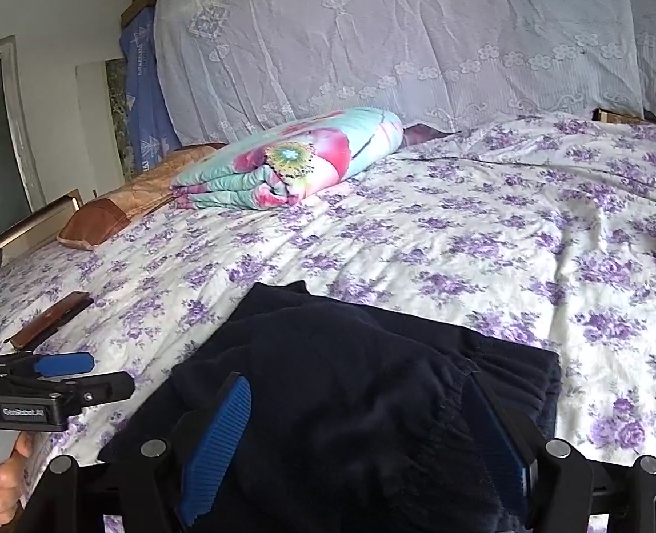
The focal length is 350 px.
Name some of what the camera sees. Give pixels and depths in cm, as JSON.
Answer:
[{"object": "pants", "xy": [355, 424], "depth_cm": 16.1}]

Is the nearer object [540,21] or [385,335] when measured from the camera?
[385,335]

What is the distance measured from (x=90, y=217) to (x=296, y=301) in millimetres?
798

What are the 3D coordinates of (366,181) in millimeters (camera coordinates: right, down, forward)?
(72, -166, 671)

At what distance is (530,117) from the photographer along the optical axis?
591 mm

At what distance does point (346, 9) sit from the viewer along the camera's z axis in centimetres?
73.4

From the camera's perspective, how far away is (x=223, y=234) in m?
0.562

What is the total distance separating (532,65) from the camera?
553 millimetres

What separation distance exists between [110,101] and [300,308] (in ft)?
6.350

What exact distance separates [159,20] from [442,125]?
1.111 m

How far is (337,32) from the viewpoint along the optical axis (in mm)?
780

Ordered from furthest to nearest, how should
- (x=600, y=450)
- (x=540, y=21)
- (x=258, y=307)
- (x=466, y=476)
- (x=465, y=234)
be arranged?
(x=540, y=21), (x=465, y=234), (x=258, y=307), (x=600, y=450), (x=466, y=476)

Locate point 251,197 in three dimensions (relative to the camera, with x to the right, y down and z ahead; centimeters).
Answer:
(-14.0, -12.6, 62.6)

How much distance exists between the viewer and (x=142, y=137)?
4.814 feet

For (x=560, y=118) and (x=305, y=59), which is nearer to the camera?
(x=560, y=118)

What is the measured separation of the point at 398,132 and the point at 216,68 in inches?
26.32

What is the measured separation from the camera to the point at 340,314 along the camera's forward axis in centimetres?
23.2

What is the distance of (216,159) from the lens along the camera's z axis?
753mm
